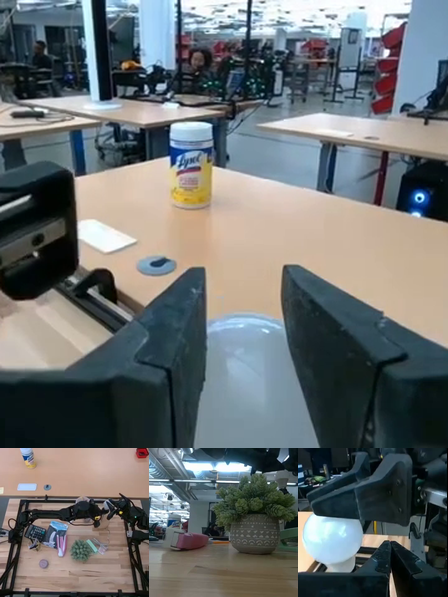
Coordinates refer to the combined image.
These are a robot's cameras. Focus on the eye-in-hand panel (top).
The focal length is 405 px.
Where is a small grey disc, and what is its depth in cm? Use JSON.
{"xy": [156, 264], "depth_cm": 74.2}
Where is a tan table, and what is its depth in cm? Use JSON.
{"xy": [403, 280], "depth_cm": 68.4}
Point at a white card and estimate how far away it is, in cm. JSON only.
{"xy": [102, 234], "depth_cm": 86.3}
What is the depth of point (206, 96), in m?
3.340
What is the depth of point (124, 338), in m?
0.067
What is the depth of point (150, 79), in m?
3.462
